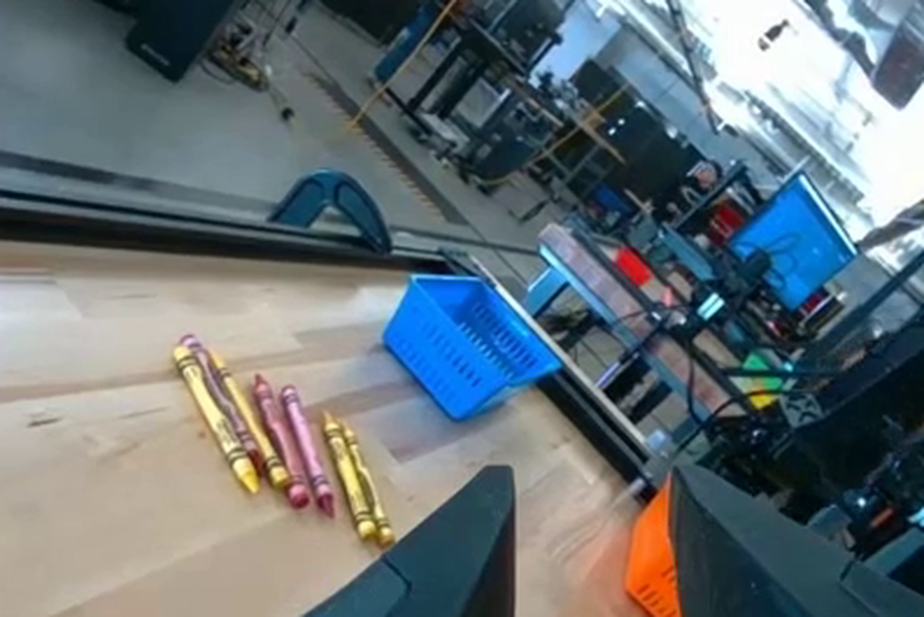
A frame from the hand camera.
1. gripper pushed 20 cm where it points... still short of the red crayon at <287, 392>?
yes
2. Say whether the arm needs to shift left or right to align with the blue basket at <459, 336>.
left
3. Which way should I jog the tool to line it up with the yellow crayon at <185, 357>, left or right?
left
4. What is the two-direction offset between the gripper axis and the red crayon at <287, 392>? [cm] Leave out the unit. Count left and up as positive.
(14.9, -9.8)
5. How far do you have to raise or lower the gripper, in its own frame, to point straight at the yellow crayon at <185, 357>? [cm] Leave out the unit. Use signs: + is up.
-6.6
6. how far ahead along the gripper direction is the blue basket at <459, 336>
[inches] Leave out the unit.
16.8
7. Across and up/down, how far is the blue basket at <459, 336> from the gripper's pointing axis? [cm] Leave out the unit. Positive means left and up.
(6.5, -10.5)
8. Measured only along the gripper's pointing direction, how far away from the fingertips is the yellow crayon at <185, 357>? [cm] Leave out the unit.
26.3
